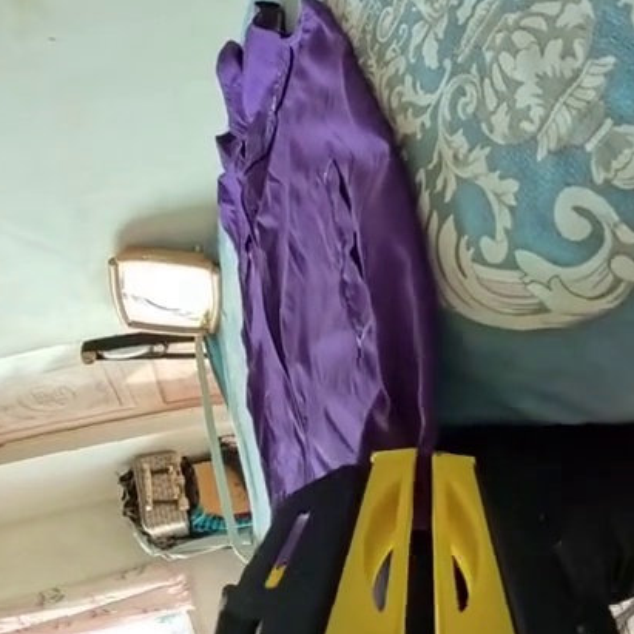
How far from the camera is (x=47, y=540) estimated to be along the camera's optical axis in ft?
10.234

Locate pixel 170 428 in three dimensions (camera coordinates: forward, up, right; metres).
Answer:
(2.803, -0.677, -0.997)

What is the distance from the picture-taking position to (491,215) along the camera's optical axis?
0.183 metres

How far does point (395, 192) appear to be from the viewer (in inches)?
9.93

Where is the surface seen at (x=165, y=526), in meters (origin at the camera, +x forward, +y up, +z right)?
(2.697, -1.340, -1.107)

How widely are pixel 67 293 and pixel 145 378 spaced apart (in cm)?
94.3

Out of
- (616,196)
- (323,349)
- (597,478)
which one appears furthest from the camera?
(323,349)

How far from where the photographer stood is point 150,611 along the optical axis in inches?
113.40

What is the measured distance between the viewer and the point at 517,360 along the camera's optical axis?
0.629 feet

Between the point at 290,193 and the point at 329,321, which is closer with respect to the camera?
the point at 329,321

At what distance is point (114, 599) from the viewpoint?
2943mm

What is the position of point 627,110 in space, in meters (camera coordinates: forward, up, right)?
(0.116, 0.077, 0.093)

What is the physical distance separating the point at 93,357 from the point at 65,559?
241.1 cm

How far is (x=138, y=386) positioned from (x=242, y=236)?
1798mm

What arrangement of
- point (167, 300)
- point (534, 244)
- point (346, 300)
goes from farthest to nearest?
point (167, 300)
point (346, 300)
point (534, 244)

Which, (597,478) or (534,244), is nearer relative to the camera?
(534,244)

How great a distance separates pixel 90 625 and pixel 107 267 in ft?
10.120

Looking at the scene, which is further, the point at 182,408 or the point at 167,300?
the point at 182,408

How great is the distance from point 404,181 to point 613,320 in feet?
0.487

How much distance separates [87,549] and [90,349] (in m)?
2.358

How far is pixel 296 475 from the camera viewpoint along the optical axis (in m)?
0.598

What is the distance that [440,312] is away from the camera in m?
0.221

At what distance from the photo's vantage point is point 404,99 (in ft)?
0.888
